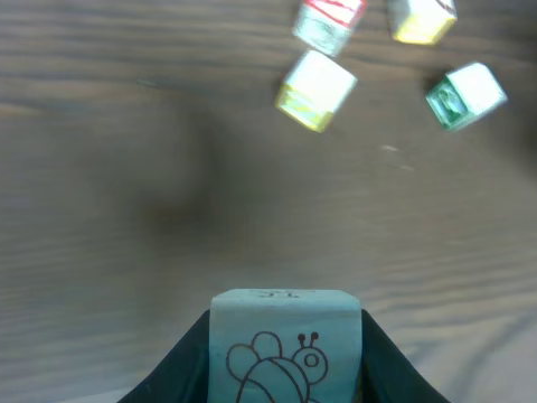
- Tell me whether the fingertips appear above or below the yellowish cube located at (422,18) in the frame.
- In the frame, the fingertips are below the yellowish cube located at (422,18).
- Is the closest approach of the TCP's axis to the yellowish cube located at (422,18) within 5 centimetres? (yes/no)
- no
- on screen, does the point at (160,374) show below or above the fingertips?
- The point at (160,374) appears below the fingertips in the image.
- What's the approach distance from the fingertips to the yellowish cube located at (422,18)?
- 21.3 centimetres or so.
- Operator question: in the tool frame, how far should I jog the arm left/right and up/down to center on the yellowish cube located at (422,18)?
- Go 9.8 centimetres right and 7.7 centimetres up.
